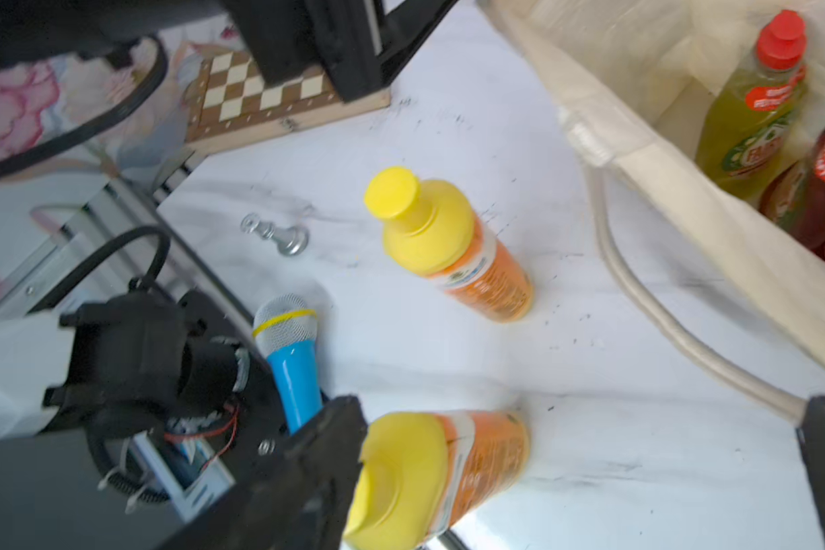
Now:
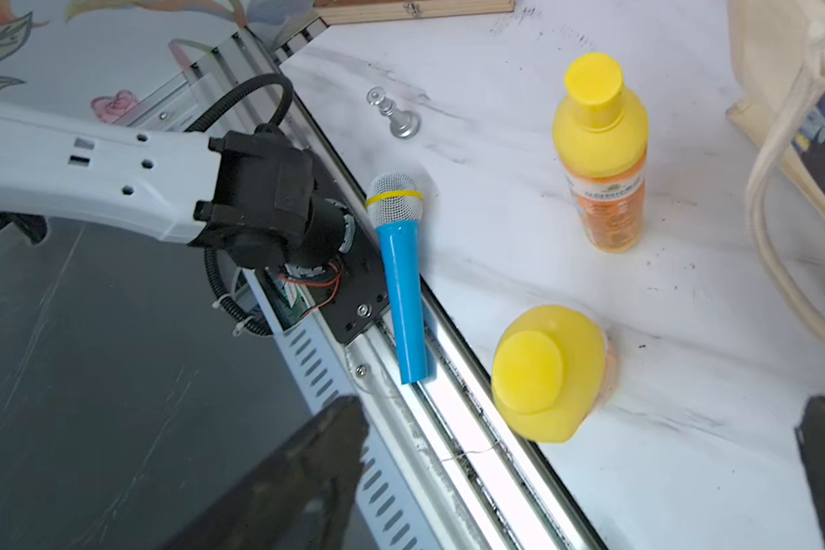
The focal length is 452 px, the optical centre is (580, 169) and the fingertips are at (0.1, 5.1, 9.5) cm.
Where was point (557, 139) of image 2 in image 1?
[388, 247]
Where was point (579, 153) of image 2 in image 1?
[407, 256]
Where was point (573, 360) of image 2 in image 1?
[402, 465]
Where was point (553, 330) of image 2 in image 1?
[376, 443]
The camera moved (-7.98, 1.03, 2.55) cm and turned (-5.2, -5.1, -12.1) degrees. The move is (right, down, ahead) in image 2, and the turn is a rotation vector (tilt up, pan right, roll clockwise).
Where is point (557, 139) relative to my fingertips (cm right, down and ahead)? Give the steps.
In image 1: (388, 247)
Lens distortion: small
Without the rotation = (388, 247) rotated by (5.2, 5.1, 12.1) degrees = (428, 168)
Disparity in x = 428 - 557 = -129 px
Pixels from centre = 428 - 580 = -152 px
Depth = (focal length × move right - pixels from centre × move ahead) / disparity = (452 × (-7.98) - (-152) × 2.55) / (-129) = (-3606.96 - (-387.6)) / (-129) = -3219.36 / (-129) = 25.0 cm
Right of the camera ≈ -1.2 cm
Down from the camera ≈ -1.5 cm
Offset = (right, down, depth) - fingertips = (-1.2, -1.5, 25.0) - (0.1, 5.1, 9.5) = (-1.3, -6.6, 15.5) cm
Is that point where the fingertips would close? no
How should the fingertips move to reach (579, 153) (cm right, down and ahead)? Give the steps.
In image 1: (407, 256)
Lens distortion: small
Without the rotation = (407, 256) rotated by (5.2, 5.1, 12.1) degrees = (443, 180)
Disparity in x = 443 - 579 = -136 px
Pixels from centre = 443 - 580 = -137 px
Depth = (focal length × move right - pixels from centre × move ahead) / disparity = (452 × (-7.98) - (-137) × 2.55) / (-136) = (-3606.96 - (-349.35)) / (-136) = -3257.61 / (-136) = 24.0 cm
Right of the camera = (x - centre x) × depth / focal length = (579 - 580) × 24.0 / 452 = -0.1 cm
Down from the camera = (y - centre y) × depth / focal length = (153 - 169) × 24.0 / 452 = -0.8 cm
Offset = (right, down, depth) - fingertips = (-0.1, -0.8, 24.0) - (0.1, 5.1, 9.5) = (-0.2, -5.9, 14.5) cm
Is that point where the fingertips would close? no
